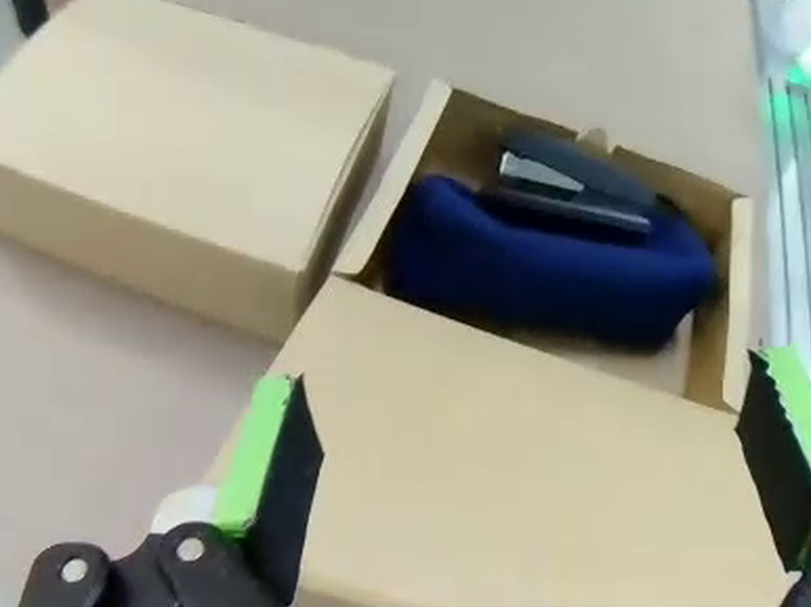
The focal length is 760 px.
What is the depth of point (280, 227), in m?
0.407
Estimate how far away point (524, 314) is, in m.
0.480
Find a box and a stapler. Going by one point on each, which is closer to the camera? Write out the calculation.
Box: at (181, 152), depth ≈ 42.1 cm
Stapler: at (555, 187), depth ≈ 51.9 cm
Depths: 42.1 < 51.9
Closer: box
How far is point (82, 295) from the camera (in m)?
0.434
